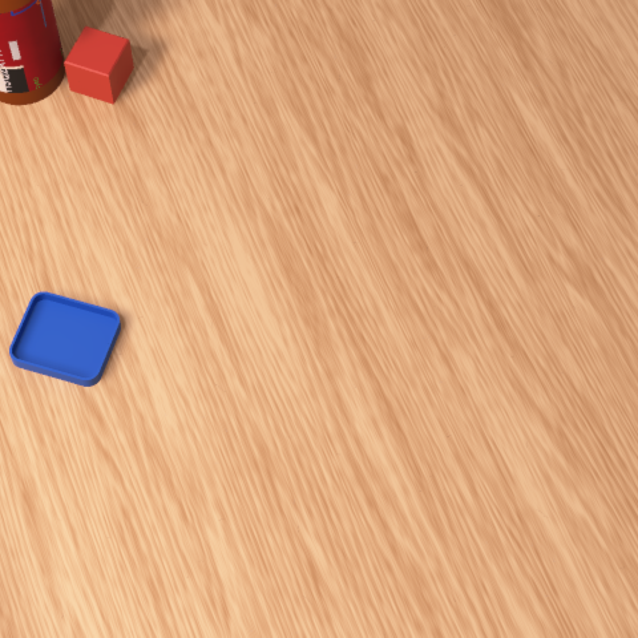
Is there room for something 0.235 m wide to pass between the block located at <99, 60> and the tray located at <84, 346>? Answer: No.
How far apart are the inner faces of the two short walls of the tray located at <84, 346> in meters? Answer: 0.060 m.
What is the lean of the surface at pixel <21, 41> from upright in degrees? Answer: 0°.
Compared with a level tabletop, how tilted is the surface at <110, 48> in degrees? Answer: 0°.
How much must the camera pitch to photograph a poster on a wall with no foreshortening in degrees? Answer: 62°.
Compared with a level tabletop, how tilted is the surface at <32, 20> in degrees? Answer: 90°.
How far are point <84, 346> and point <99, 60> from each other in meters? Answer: 0.214 m.
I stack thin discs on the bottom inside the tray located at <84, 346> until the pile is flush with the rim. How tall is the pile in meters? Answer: 0.008 m.
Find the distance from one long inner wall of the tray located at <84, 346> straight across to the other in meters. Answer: 0.051 m.
